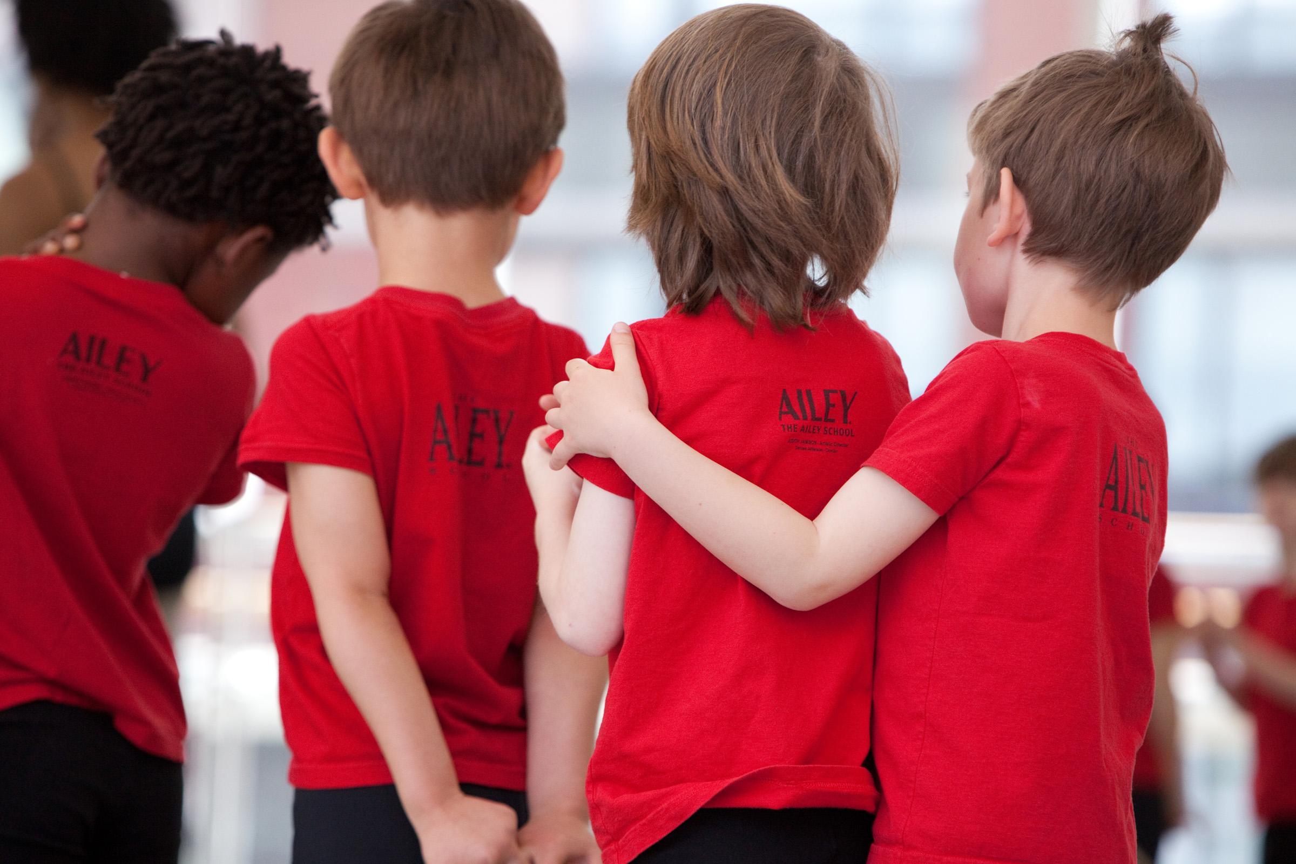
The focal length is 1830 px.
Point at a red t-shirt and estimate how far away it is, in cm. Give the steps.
Position in the image: (442, 524)
Edge pixels: (387, 780), (419, 294)
Span in pixels = √((419 − 387)² + (780 − 294)²) = 487 px
Real span ≈ 36.0 cm
Depth = focal length × real span ÷ span in pixels = 1830 × 36.0 ÷ 487 = 135.3 cm
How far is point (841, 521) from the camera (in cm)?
115.0
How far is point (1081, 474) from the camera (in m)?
1.17
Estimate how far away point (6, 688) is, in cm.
134.7
